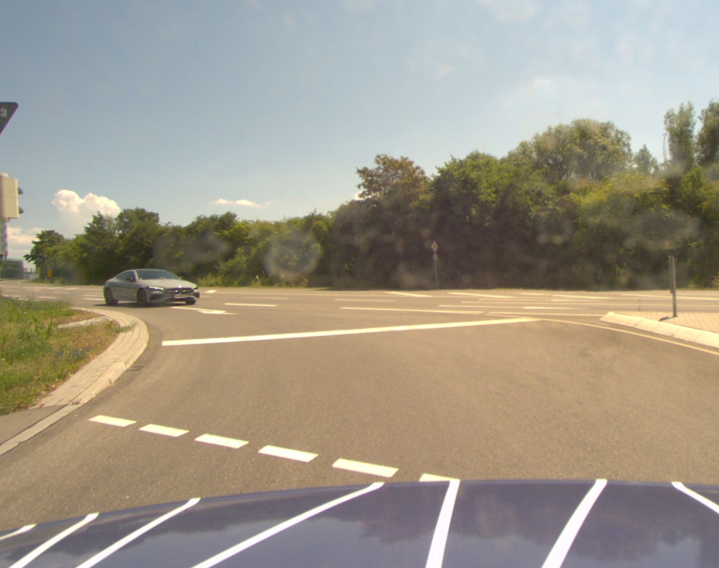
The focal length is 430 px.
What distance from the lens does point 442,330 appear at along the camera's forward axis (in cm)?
949

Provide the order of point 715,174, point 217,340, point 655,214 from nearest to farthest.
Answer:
1. point 217,340
2. point 655,214
3. point 715,174

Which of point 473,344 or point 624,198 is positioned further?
point 624,198

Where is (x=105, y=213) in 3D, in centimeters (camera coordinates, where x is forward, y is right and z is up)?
(7034, -3435, 1016)

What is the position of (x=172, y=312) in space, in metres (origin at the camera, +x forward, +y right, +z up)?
(16.80, -6.14, -0.93)

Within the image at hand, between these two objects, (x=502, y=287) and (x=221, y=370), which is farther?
(x=502, y=287)

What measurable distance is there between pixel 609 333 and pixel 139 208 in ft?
233

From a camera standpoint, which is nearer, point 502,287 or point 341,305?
point 341,305

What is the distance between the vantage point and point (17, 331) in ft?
34.4

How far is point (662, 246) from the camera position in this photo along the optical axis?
23.2m

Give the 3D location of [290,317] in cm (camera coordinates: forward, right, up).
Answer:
(1352, -185, -95)

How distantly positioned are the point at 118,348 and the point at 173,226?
5421cm

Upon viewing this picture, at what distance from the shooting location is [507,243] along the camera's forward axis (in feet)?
97.1

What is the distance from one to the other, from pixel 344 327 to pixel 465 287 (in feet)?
69.2

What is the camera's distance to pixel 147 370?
7.67 m

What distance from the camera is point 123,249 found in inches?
2472

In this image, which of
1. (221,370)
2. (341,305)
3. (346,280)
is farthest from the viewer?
(346,280)

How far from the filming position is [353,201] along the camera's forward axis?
116 feet

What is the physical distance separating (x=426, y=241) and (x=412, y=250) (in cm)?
125

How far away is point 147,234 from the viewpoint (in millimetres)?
62205

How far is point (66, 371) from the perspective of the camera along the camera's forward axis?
7078mm

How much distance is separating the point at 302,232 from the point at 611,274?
30.5 meters

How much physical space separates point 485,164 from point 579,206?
365 inches
